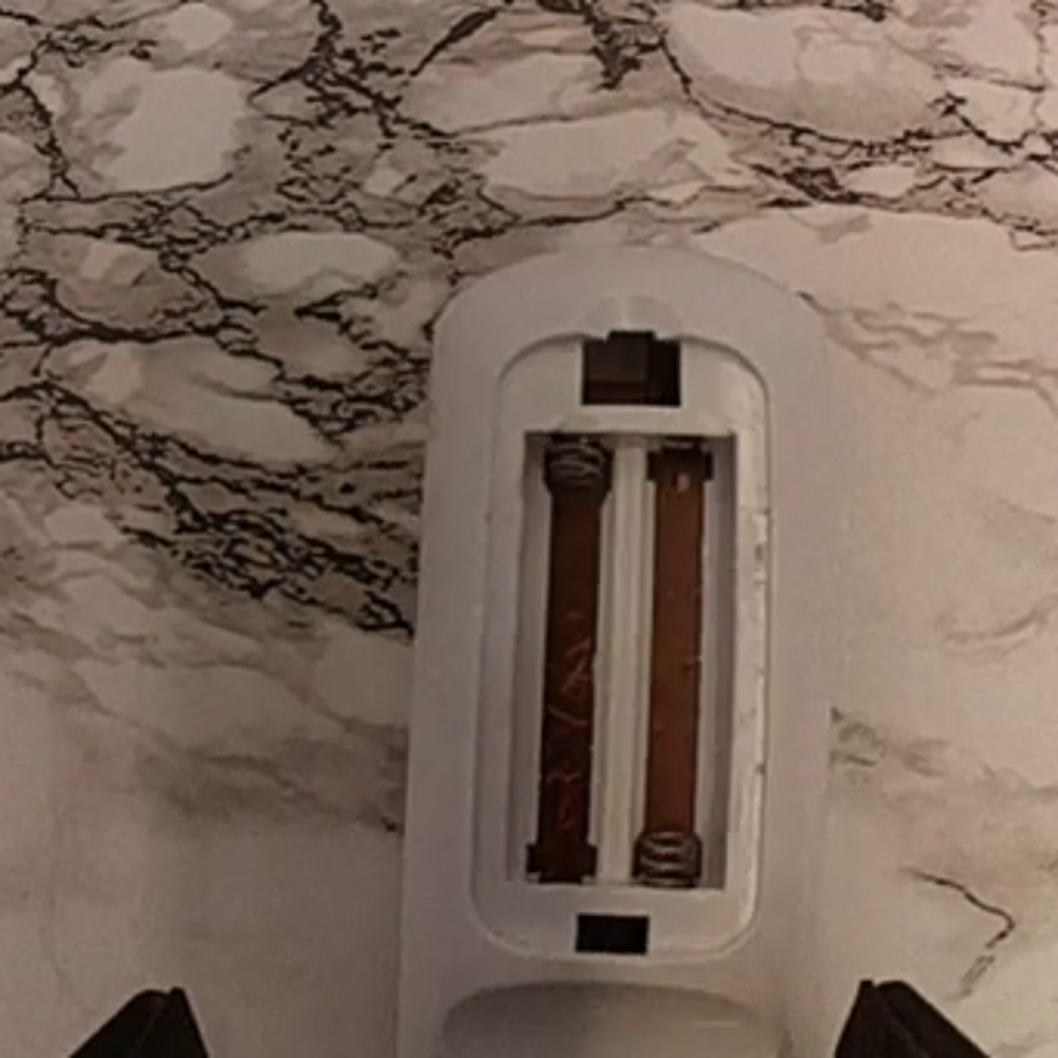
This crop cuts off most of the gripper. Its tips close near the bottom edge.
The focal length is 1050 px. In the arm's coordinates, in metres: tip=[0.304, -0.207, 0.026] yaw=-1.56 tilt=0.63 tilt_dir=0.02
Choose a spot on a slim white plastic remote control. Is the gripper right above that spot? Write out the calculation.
Slim white plastic remote control: at (614, 768)
Spot straight below the gripper: (521, 1050)
Error right in the image ≈ 0.009 m
Error up in the image ≈ 0.028 m
Image right, in the arm's axes = (cos(yaw), sin(yaw)) = (cos(-1.56), sin(-1.56)) = (0.011, -1.000)
Image up, in the arm's axes = (-sin(yaw), cos(yaw)) = (1.000, 0.011)
Move = error right × image right + error up × image up = 0.009 × (0.011, -1.000) + 0.028 × (1.000, 0.011) = (0.028, -0.009) m
Target = tip + move = (0.304, -0.207) + (0.028, -0.009) = (0.332, -0.216) m
Length of the move = √(0.028² + (-0.009)²) = 0.029 m
Lined up (within 0.02 m)? 0.029 ≥ 0.02, so no
